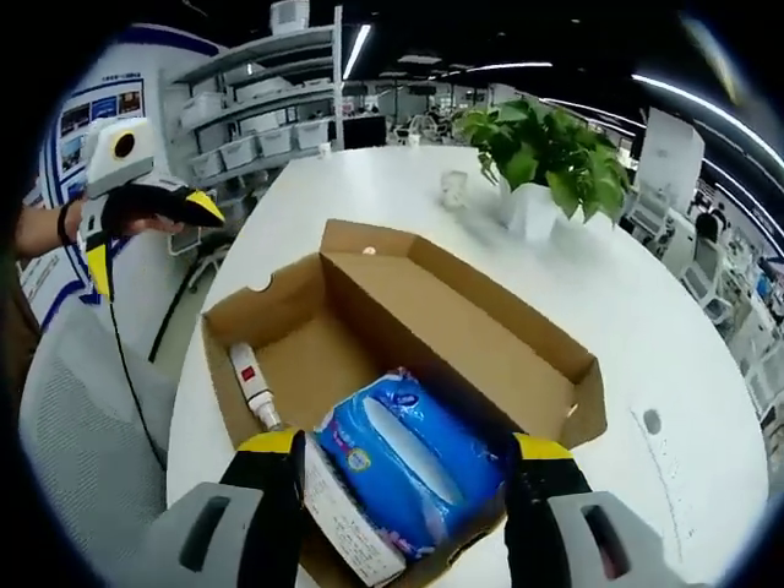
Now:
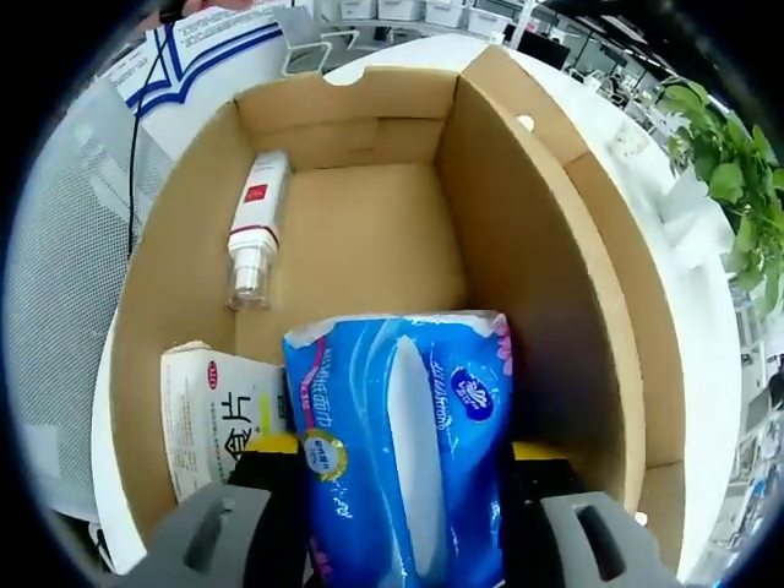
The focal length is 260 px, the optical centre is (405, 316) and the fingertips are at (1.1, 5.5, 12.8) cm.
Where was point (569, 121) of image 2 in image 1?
[395, 231]
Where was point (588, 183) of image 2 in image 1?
[426, 256]
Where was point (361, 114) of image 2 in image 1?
[279, 299]
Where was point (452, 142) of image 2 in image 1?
[334, 291]
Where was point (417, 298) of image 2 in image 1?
[358, 381]
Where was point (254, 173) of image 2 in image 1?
[236, 361]
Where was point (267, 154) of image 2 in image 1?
[235, 347]
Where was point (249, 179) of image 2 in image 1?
[236, 366]
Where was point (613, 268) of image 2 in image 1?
[465, 298]
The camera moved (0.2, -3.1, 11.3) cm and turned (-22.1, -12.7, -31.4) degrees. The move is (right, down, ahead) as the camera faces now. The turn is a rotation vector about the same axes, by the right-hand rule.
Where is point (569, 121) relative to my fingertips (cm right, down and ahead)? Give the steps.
Same point in image 1: (395, 231)
Lens distortion: too large to triangulate
Depth ≈ 14.2 cm
Right of the camera ≈ 14.1 cm
Down from the camera ≈ -16.8 cm
Offset = (right, down, depth) - fingertips = (14.1, -16.8, 14.2) - (1.1, 5.5, 12.8) = (13.0, -22.3, 1.4) cm
Would closing now pinch that exact spot? no
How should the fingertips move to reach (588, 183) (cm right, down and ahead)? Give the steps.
Same point in image 1: (426, 256)
Lens distortion: too large to triangulate
Depth ≈ 17.3 cm
Right of the camera ≈ 17.1 cm
Down from the camera ≈ -12.4 cm
Offset = (right, down, depth) - fingertips = (17.1, -12.4, 17.3) - (1.1, 5.5, 12.8) = (16.0, -17.9, 4.5) cm
Would closing now pinch that exact spot? no
